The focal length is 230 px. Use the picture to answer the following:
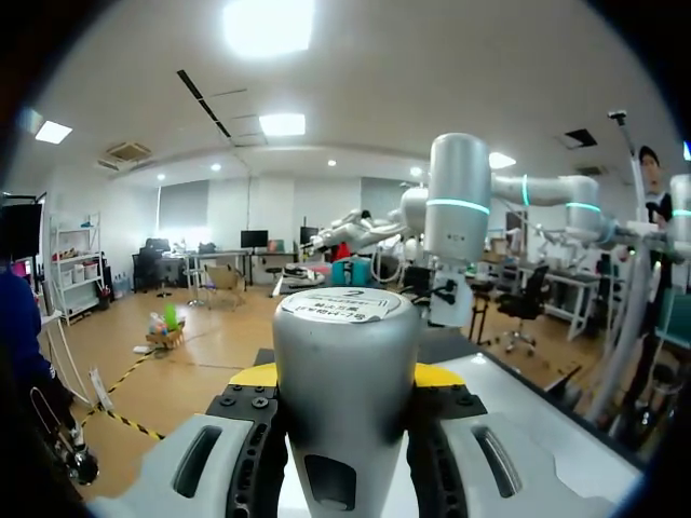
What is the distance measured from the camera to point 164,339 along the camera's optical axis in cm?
163.0

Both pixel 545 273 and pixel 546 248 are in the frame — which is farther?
pixel 546 248

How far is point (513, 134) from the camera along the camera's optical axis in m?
2.18

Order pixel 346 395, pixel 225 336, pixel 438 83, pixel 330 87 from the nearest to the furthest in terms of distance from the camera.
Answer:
pixel 346 395 < pixel 438 83 < pixel 330 87 < pixel 225 336

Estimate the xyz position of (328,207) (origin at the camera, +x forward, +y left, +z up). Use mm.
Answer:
(5000, 502, 1335)

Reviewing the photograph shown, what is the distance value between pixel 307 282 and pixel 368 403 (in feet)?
4.89

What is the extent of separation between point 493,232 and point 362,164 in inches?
127.09

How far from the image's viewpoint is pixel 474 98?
66.58 inches

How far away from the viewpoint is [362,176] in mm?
5002

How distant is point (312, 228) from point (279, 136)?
1.99 meters

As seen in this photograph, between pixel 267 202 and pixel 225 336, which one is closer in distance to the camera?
pixel 225 336

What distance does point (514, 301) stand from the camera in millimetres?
1877

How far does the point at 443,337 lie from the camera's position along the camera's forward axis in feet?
2.33

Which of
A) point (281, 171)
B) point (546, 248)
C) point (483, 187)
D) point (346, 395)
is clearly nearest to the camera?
point (346, 395)

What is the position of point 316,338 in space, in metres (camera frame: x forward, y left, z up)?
(0.066, 0.010, -0.021)

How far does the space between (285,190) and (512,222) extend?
5205 mm

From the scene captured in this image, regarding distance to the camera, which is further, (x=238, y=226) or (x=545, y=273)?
(x=238, y=226)

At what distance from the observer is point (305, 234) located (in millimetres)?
4456

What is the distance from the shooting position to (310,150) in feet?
11.33

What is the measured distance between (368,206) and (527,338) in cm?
415.1

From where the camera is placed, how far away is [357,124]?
2.73 metres

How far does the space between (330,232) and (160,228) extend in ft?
15.89

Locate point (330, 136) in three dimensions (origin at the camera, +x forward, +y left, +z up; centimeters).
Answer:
(313.5, 31.5, 203.4)
